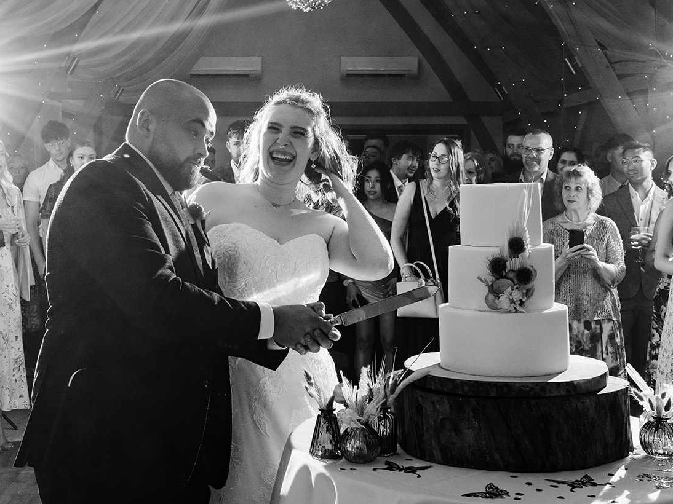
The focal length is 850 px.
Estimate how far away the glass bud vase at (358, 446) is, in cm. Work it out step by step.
Edges: (340, 446), (380, 446)
Physical size: about 7.8 cm
Size in pixels = 380 - 340 = 40 px
Distance = focal length * physical size / size in pixels = 850 * 7.8 / 40 = 165.8 cm
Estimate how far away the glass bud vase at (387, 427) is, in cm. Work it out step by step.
Edges: (383, 404), (386, 455)
Physical size: about 10.5 cm
Size in pixels = sqrt((386 - 383)^2 + (455 - 404)^2) = 51 px
Distance = focal length * physical size / size in pixels = 850 * 10.5 / 51 = 175.0 cm
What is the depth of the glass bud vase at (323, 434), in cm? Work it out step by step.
Edges: (322, 408), (325, 460)
Physical size: about 10.5 cm
Size in pixels = sqrt((325 - 322)^2 + (460 - 408)^2) = 52 px
Distance = focal length * physical size / size in pixels = 850 * 10.5 / 52 = 171.6 cm
